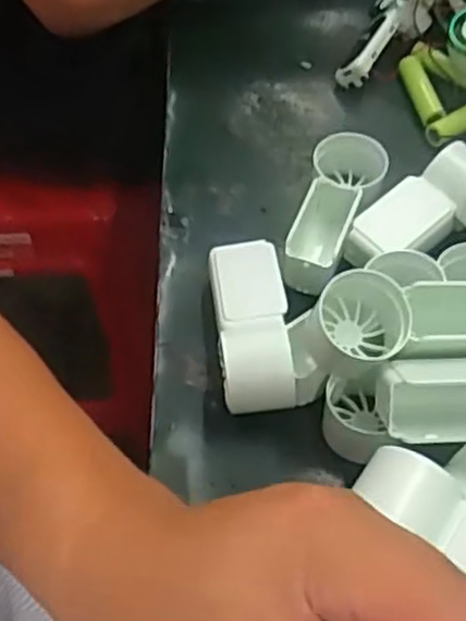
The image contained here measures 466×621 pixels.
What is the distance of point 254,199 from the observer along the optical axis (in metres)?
0.444

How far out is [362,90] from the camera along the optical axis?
0.496 metres

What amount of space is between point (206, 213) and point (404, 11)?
185 millimetres

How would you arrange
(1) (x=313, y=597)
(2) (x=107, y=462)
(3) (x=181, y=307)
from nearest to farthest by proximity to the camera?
1. (1) (x=313, y=597)
2. (2) (x=107, y=462)
3. (3) (x=181, y=307)

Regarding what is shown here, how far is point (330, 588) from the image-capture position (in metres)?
0.177

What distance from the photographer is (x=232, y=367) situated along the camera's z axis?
351mm

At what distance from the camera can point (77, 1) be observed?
492mm

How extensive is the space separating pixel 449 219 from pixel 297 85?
0.151m

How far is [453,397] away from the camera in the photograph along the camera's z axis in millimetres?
339

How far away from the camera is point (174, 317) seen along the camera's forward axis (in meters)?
0.401

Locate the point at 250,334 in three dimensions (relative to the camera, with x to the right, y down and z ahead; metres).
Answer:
(0.008, 0.012, 0.358)

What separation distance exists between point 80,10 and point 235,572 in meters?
0.403

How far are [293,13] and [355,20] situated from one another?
1.83 inches

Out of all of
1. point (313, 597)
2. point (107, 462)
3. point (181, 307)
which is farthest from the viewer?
point (181, 307)

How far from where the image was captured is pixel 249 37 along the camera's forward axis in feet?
1.845

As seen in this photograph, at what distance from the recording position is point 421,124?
0.477m

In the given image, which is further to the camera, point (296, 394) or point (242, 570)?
point (296, 394)

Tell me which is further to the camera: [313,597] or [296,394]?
[296,394]

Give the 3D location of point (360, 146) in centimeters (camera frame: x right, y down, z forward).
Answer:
(7.1, -9.1, 43.6)

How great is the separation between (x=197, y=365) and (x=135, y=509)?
0.152m

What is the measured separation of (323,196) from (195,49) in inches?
8.07

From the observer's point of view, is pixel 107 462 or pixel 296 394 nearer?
pixel 107 462

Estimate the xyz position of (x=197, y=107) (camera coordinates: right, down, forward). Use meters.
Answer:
(-0.023, -0.130, 0.507)
